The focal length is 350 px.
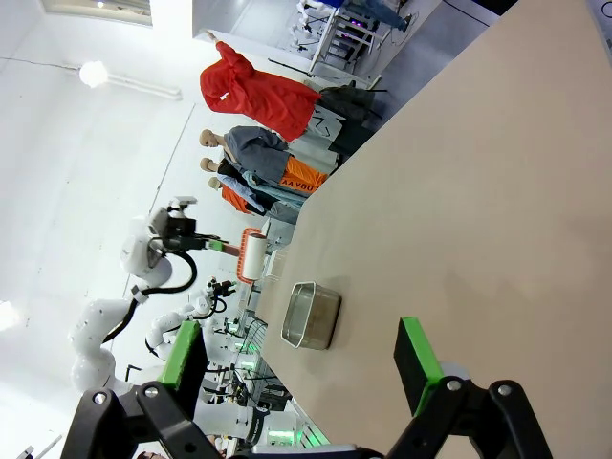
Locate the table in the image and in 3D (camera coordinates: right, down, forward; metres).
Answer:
(459, 191), at (0.176, -0.051, 0.374)

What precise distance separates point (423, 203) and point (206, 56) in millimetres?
3369

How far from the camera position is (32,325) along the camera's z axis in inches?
113.72

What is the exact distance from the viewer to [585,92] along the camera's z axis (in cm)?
20.8

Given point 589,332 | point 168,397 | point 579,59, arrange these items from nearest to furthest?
point 168,397, point 589,332, point 579,59

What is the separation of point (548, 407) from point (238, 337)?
317.9cm

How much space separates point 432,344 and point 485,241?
118mm

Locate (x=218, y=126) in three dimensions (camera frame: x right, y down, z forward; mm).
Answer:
(-1073, -1316, 3952)

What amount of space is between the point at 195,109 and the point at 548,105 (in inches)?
163.90

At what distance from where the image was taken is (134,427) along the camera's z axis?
94 millimetres

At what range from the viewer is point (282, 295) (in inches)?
45.10

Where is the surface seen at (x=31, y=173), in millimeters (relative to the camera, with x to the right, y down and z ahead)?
(-3141, -708, 2998)

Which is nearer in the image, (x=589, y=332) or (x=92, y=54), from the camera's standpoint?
(x=589, y=332)

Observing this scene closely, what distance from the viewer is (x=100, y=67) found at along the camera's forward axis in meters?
3.208

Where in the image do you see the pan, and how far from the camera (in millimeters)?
(314, 314), 590 millimeters

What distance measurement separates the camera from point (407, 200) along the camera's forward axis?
493 millimetres

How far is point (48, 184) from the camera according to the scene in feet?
10.139

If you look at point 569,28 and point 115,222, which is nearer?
point 569,28

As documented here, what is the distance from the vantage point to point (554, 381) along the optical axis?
0.592 ft
